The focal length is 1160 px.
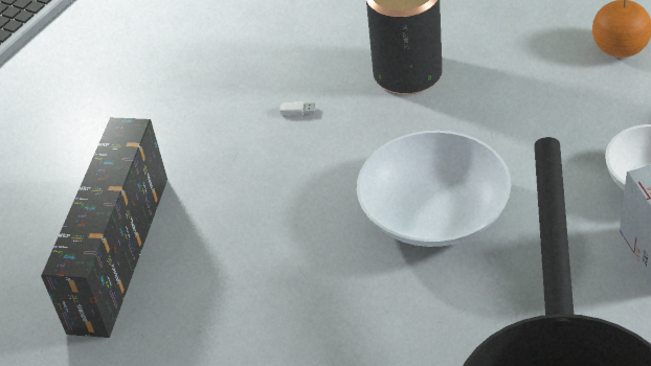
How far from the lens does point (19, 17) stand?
1.344m

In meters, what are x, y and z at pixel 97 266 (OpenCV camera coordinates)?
(-0.192, 0.070, 0.991)

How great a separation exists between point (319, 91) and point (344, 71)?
40mm

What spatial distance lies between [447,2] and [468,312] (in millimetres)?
443

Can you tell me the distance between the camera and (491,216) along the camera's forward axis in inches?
41.59

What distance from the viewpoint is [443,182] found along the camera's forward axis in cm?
111.3

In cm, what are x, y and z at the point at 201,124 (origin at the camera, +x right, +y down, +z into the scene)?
(-12.8, -6.0, 121.1)

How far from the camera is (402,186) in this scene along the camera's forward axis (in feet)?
3.653

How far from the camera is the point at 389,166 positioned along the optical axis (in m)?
1.116

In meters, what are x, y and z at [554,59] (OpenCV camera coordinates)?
(0.244, -0.133, 1.229)

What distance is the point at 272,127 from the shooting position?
1198 millimetres

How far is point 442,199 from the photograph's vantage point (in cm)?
109.8

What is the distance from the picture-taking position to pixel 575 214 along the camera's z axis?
3.518 feet

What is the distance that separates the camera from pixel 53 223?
1133 mm

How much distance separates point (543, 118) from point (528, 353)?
336 millimetres
